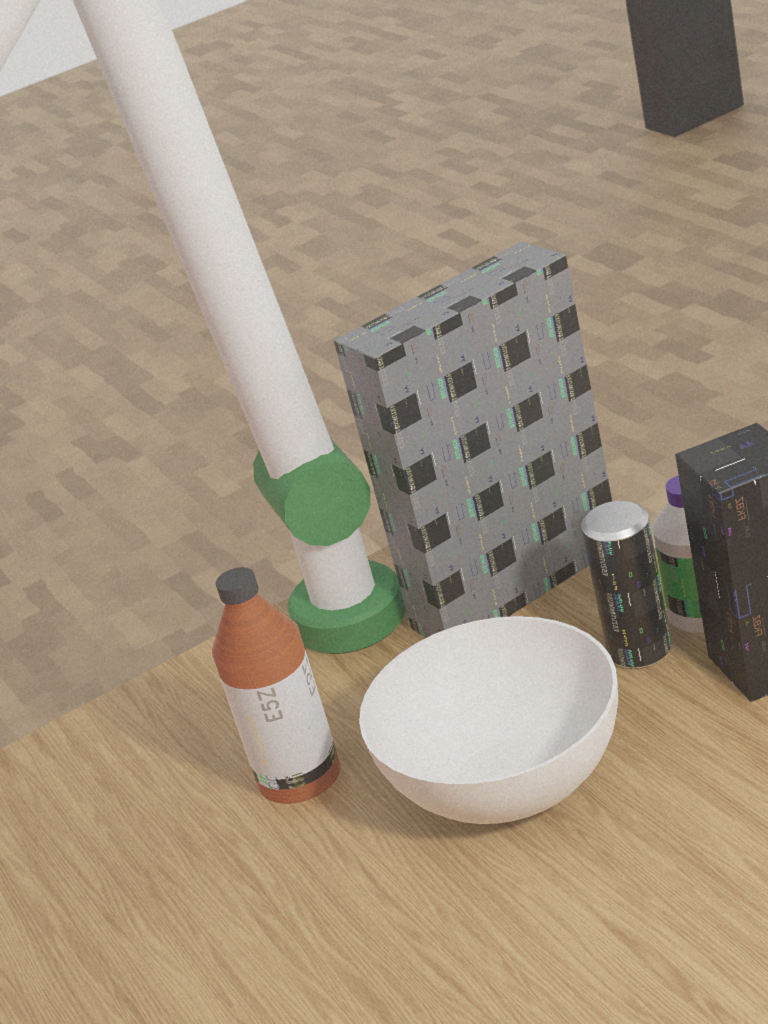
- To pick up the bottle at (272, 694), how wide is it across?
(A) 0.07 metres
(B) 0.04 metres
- (A)
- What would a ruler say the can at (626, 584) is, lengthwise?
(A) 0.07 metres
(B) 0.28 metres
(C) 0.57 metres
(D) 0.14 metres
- (D)
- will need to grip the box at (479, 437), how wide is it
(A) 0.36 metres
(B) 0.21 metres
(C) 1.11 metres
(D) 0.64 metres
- (B)
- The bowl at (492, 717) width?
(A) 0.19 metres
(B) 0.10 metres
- (A)
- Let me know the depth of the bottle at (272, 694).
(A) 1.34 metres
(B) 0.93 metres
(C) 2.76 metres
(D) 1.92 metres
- (A)
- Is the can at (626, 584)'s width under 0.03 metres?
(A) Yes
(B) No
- (B)
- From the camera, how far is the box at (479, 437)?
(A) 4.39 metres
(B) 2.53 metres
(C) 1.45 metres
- (C)
